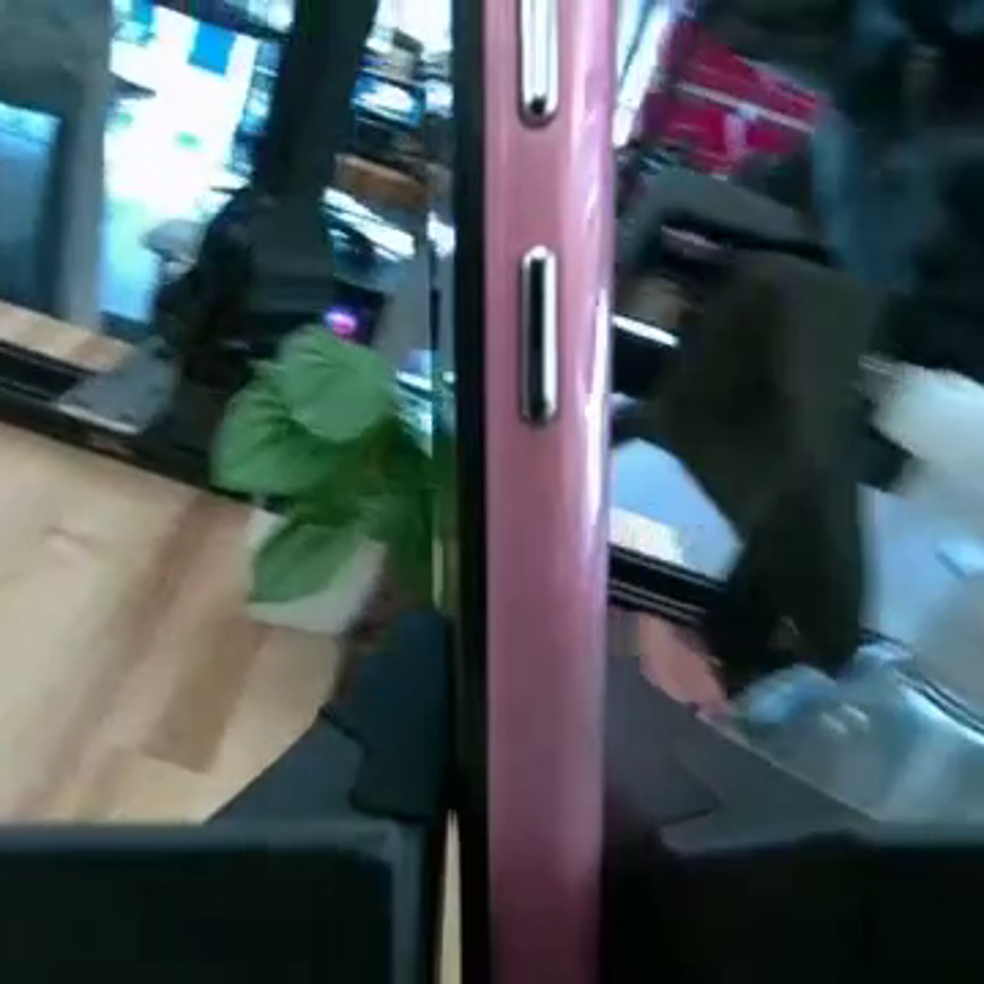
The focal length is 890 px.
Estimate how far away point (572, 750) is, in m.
0.064
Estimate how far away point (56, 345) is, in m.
0.621
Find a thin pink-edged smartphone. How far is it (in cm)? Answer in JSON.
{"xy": [537, 86], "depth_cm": 6.1}
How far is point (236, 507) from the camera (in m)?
0.537
